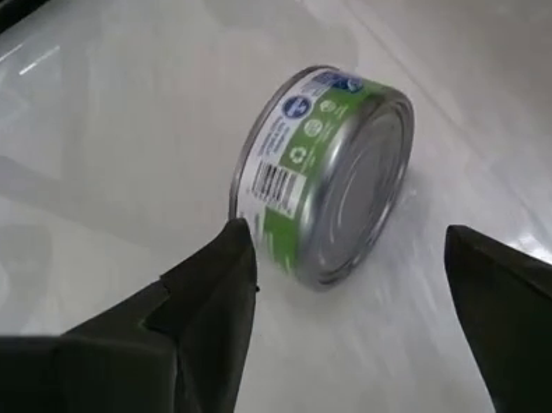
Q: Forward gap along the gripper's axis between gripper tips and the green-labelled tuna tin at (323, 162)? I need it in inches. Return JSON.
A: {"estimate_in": 1.0}
